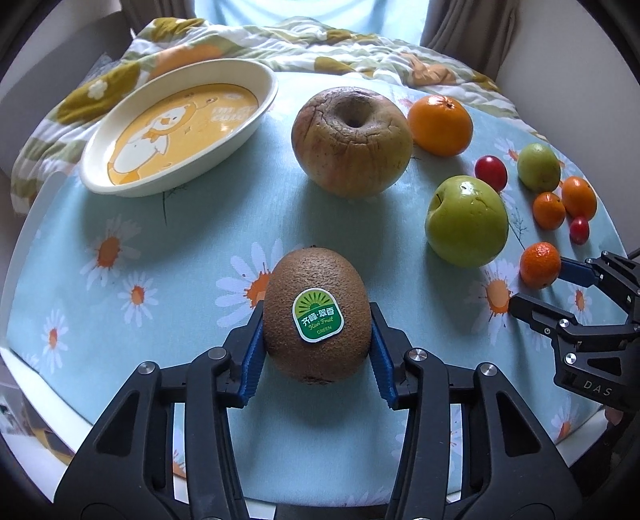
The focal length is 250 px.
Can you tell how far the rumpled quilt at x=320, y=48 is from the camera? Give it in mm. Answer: 721 mm
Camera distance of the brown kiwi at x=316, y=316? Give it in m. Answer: 0.089 m
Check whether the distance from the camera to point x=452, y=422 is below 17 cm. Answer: yes
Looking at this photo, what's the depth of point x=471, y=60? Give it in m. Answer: 0.852 m
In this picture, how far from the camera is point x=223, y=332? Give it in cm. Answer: 12.0 cm
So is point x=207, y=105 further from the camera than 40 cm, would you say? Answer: no
